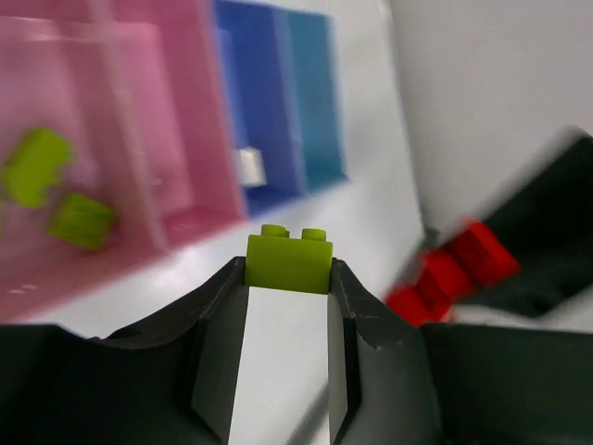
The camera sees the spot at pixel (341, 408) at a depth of 8 centimeters.
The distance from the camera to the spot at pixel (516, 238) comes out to 25 centimeters.
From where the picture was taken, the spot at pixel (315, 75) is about 38 centimeters away.
